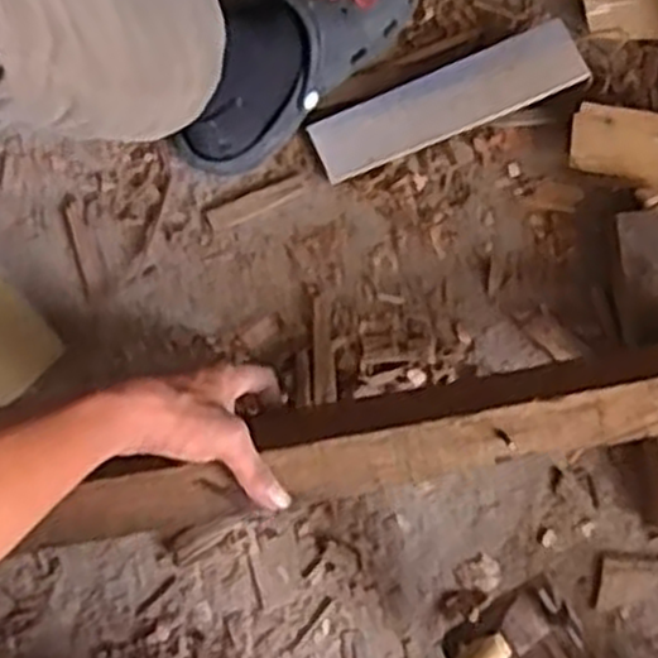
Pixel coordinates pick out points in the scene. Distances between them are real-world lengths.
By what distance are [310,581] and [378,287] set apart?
22.4 cm

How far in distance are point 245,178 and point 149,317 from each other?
135 mm

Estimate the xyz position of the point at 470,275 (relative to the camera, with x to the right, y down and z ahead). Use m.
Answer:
(0.117, -0.045, 0.798)

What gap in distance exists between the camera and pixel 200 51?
24.64 inches

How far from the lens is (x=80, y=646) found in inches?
29.62

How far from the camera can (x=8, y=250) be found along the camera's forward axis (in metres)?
0.802

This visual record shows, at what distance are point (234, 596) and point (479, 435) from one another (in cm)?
22.3

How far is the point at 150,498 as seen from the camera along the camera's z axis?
2.195ft

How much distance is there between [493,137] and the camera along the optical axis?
813mm

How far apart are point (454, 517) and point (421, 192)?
10.13 inches

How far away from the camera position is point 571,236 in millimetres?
805

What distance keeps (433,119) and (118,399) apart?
36.7 cm

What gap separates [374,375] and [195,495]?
0.573 ft

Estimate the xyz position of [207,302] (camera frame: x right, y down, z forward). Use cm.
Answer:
(-9.5, -2.5, 80.2)

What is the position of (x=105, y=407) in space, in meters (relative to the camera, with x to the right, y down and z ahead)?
(-0.120, 0.039, 0.565)

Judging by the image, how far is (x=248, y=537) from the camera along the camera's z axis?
76.0 centimetres

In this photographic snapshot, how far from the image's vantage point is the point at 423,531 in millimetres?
768

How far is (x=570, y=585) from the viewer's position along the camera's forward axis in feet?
2.481
